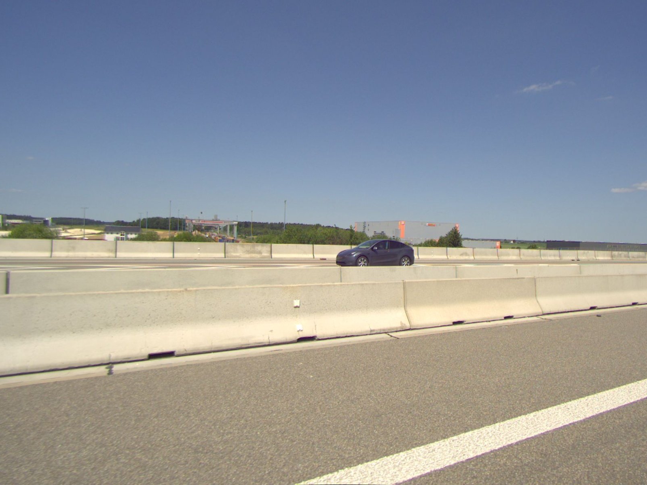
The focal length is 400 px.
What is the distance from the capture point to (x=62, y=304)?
4.79m

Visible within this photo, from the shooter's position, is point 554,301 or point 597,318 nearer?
point 597,318

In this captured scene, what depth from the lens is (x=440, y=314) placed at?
24.0 feet

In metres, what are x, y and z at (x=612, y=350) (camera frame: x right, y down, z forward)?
(4.18, 1.50, 5.52)

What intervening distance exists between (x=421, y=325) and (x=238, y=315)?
129 inches

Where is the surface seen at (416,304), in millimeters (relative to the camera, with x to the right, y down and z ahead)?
(1711, 1094, 7195)

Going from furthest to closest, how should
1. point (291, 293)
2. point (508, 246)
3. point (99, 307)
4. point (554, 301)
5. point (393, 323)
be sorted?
point (508, 246)
point (554, 301)
point (393, 323)
point (291, 293)
point (99, 307)

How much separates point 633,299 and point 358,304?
890 centimetres

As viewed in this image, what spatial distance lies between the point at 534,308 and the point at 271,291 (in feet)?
19.8

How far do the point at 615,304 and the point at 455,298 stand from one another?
5.50 m

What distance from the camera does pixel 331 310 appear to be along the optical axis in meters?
6.38

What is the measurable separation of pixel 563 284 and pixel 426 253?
1406 centimetres

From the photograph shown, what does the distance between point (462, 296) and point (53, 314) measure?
662 cm

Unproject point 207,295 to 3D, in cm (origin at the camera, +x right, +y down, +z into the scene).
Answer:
(-158, 70, 554)

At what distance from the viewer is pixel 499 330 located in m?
6.65

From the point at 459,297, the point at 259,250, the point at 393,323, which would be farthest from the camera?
the point at 259,250

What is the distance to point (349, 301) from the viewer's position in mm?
6561

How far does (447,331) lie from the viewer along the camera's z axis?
657 centimetres

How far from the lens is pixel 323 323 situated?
6239 millimetres

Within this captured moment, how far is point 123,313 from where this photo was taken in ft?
16.7

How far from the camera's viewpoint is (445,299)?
298 inches

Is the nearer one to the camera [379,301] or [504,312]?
[379,301]

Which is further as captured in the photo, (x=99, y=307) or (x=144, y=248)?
(x=144, y=248)
